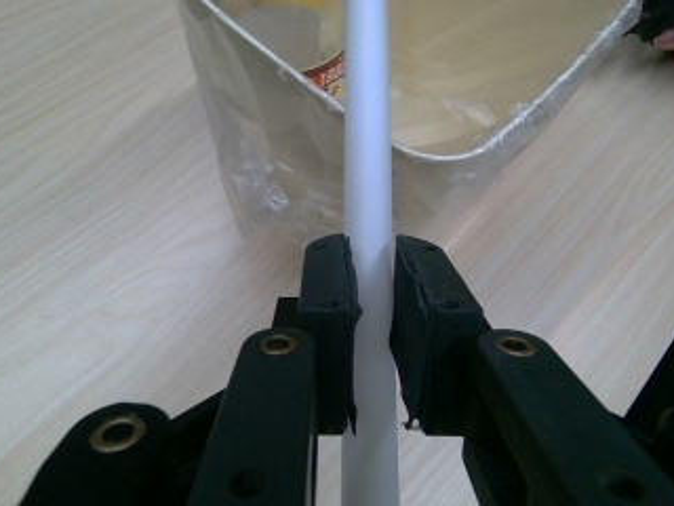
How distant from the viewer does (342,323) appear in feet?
0.258

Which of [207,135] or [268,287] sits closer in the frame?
[268,287]

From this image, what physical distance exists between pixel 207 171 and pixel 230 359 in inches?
5.08

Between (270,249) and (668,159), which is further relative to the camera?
(668,159)

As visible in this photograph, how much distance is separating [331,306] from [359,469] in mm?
39

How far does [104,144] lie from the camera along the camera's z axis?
31.2cm

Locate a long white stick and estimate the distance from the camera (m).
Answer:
(369, 159), 0.112 m

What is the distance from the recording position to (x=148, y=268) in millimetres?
278

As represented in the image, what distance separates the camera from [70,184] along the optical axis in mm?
297

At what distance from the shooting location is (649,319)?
0.292 m

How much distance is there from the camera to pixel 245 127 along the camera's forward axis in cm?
19.2

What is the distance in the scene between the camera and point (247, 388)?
6.3 centimetres

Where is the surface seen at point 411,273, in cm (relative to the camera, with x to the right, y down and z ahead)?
(1.5, 0.4, 9.1)

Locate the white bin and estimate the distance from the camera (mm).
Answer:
(432, 159), 150 mm

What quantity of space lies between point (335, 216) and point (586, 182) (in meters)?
0.223

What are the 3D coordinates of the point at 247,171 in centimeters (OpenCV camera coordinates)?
(-4.0, -3.6, 20.3)

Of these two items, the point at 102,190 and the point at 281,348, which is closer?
the point at 281,348

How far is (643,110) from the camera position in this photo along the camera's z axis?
0.367m
